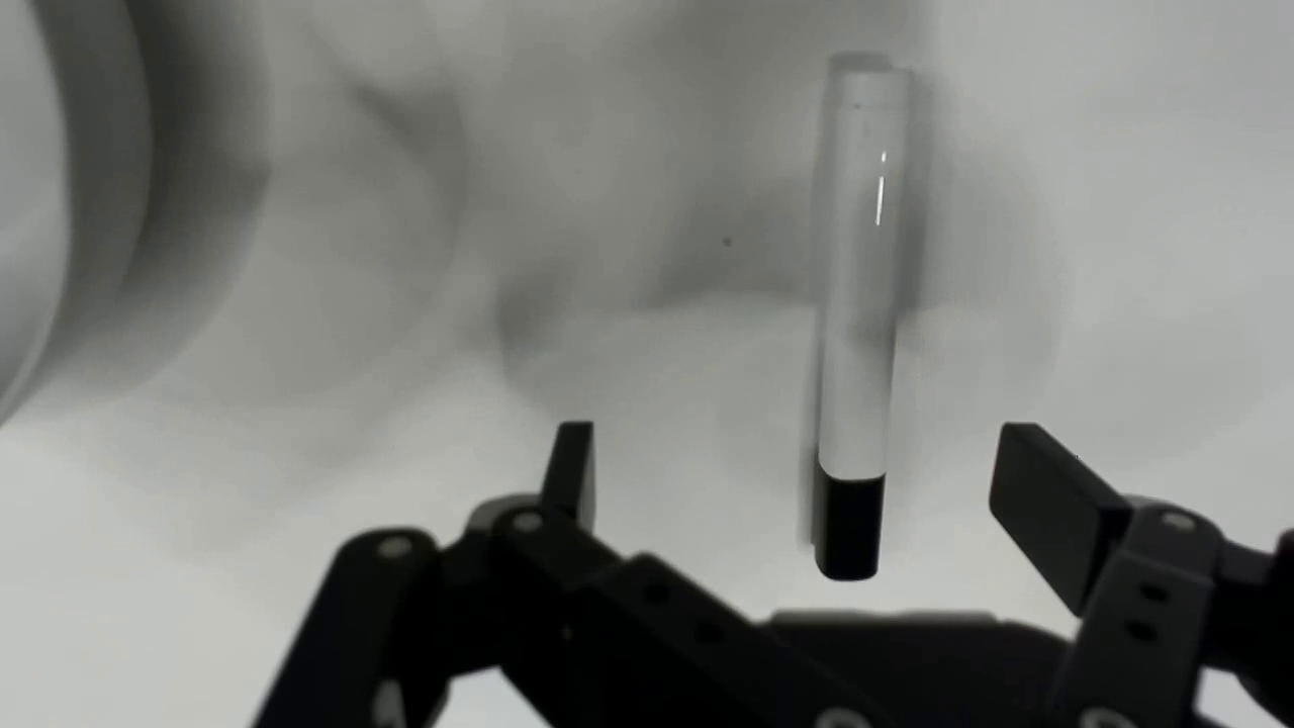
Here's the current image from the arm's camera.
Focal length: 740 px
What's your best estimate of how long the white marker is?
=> Approx. 14.5 cm
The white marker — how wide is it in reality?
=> Approx. 1.9 cm
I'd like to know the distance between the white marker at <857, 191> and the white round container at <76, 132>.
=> Approx. 15.9 cm
